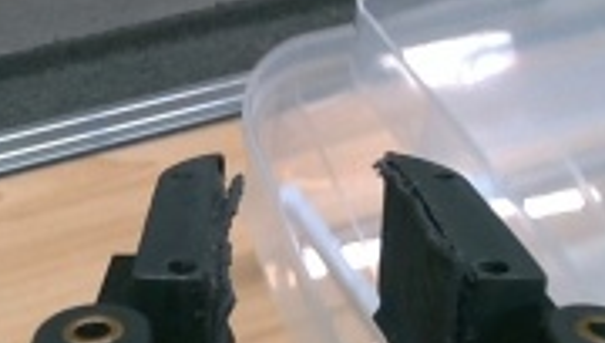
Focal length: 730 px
Operator: What is the distance between the camera and pixel <284, 5> (meters)?
Robot: Roughly 1.514 metres.
Operator: Say whether pixel <35, 317> is located less than 0.8 metres from the camera that shot this.
Robot: yes
Operator: So which is further, pixel <65, 257> or pixel <149, 38>?
Robot: Pixel <149, 38> is farther.
Operator: Quick one: depth of pixel <25, 186> (meters)?
Robot: It's 0.388 metres away.
Operator: What's the z-distance of pixel <35, 216> from the camera (meters)?
Robot: 0.377 metres.
